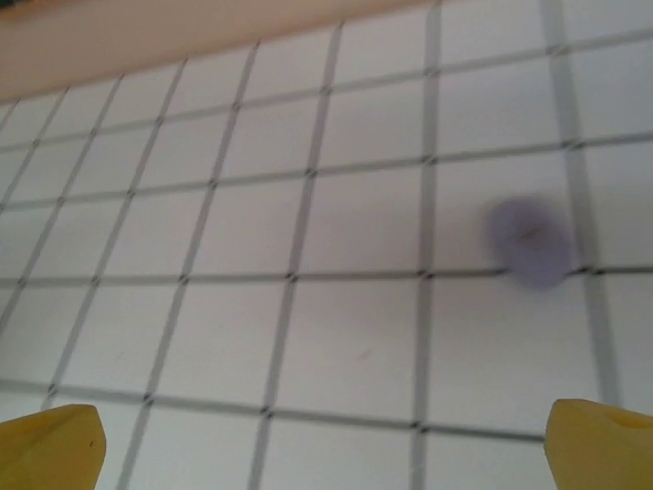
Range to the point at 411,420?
roughly 26.4cm
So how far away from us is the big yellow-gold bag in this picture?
The camera can't see the big yellow-gold bag from here.
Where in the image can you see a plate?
I can't spot any plate.
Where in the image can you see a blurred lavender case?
531,242
